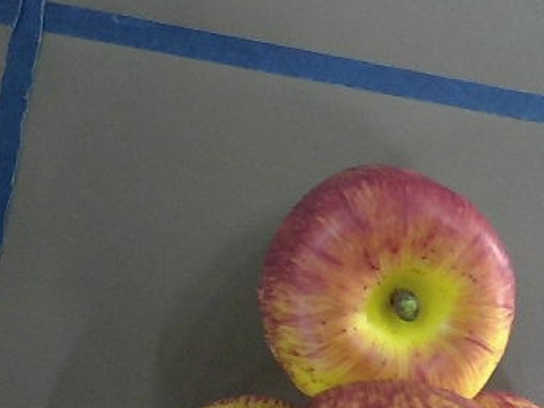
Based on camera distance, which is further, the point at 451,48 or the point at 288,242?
the point at 451,48

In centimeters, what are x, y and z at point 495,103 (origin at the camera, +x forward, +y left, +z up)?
(25.4, -8.0, 3.6)

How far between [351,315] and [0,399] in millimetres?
128

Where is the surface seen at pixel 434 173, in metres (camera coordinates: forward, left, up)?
(0.255, -0.057, 0.011)

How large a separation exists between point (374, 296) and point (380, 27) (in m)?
0.103

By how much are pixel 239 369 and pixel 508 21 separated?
0.506 feet

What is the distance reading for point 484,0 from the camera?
0.833 ft

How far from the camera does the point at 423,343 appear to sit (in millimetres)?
200

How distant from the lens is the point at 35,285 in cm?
25.6

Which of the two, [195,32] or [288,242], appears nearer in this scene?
[288,242]

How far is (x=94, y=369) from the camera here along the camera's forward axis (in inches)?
10.09

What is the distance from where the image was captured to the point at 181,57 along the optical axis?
0.255 m

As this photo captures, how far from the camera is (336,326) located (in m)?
0.200

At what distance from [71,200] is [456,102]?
0.446ft

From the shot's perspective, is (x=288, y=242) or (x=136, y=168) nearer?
(x=288, y=242)

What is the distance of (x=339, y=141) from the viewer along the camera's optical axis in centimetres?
25.5

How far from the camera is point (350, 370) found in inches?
7.83

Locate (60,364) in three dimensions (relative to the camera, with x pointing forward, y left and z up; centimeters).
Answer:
(25.6, 6.9, -5.2)

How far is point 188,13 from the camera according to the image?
0.254m

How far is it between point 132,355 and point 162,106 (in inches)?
3.30

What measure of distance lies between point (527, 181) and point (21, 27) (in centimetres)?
18.2
